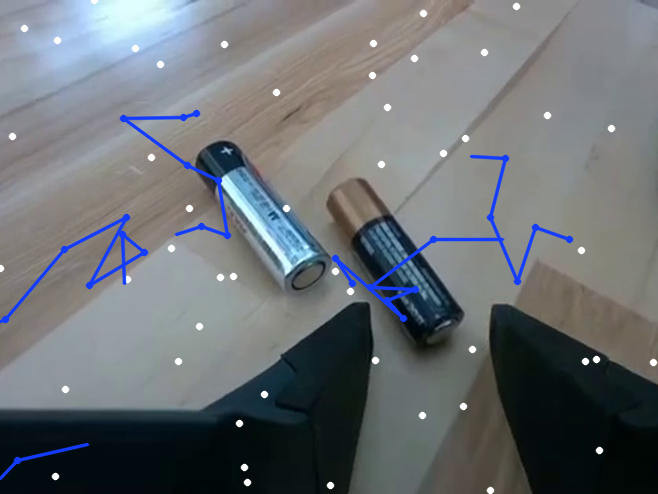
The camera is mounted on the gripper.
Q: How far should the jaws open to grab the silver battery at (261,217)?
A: around 0.5 in
